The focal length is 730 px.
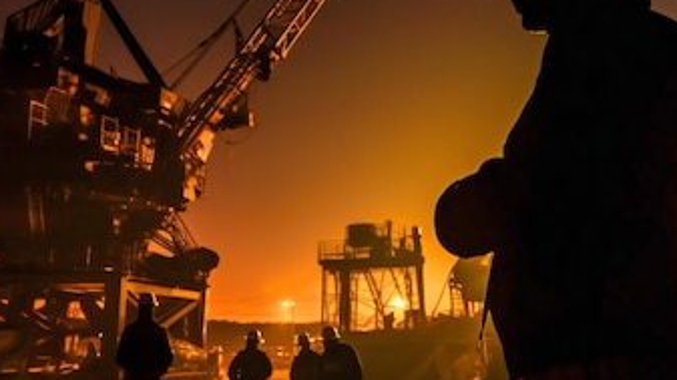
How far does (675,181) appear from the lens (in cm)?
164

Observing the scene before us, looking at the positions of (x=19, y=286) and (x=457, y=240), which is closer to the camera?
(x=457, y=240)

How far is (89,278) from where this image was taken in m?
22.7

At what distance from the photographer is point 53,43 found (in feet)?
80.6

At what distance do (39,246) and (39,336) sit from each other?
288 centimetres

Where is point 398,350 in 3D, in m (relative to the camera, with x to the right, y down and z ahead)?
(1.98, 5.25, 24.09)

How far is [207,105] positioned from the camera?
29223 millimetres

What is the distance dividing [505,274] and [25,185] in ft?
78.2

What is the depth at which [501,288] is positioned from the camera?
1.82 metres

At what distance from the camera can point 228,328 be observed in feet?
193

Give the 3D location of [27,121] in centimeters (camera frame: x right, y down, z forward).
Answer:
(-989, -218, 2325)

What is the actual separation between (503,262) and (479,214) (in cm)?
13

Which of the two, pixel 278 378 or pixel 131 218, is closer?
pixel 131 218

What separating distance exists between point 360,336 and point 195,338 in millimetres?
7011

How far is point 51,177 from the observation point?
23.0m

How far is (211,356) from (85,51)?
12151mm

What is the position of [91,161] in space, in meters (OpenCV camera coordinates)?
(-7.76, -0.90, 23.00)

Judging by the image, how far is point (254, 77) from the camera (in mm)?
31942

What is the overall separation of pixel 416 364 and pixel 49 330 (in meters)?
11.6

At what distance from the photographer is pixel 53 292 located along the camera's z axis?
24.4 metres

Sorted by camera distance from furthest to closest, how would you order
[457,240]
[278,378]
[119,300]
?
[278,378], [119,300], [457,240]

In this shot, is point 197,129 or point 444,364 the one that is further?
point 197,129

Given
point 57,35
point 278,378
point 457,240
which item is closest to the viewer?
point 457,240
